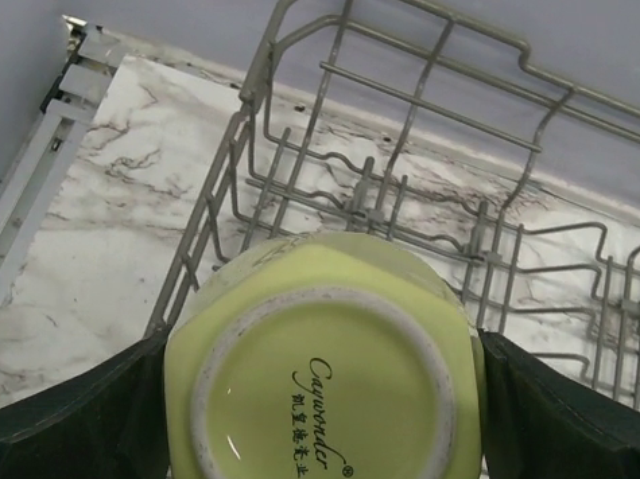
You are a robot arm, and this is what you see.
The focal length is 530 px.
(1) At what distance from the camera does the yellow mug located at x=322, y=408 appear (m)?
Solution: approx. 0.098 meters
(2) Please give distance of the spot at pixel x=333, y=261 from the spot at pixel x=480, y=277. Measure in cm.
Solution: approx. 25.9 centimeters
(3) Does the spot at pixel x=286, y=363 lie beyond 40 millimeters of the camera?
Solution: yep
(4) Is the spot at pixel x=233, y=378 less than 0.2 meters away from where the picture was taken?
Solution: yep
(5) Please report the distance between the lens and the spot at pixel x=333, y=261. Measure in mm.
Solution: approx. 105 millimeters
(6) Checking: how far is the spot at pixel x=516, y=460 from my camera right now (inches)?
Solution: approx. 4.1 inches
